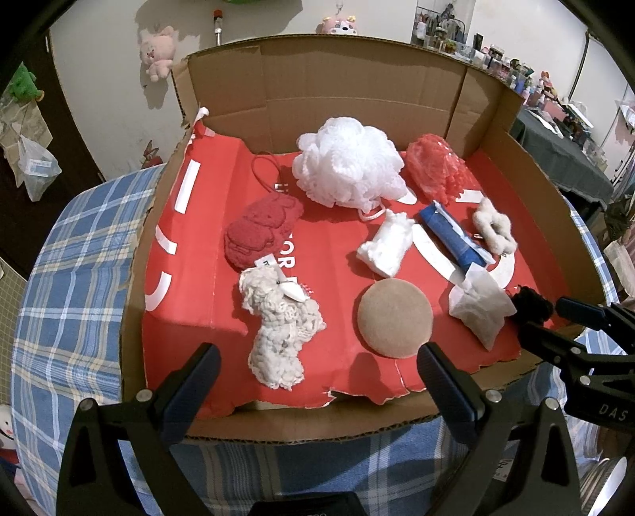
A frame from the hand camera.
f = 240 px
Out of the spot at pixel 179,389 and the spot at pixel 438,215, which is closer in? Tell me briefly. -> The nearer one is the spot at pixel 179,389.
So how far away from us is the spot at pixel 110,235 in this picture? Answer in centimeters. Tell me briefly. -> Depth: 19.6 cm.
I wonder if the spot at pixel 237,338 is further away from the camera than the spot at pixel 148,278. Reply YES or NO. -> YES
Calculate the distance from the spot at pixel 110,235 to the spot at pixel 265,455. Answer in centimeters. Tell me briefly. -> Approximately 26.7 cm.
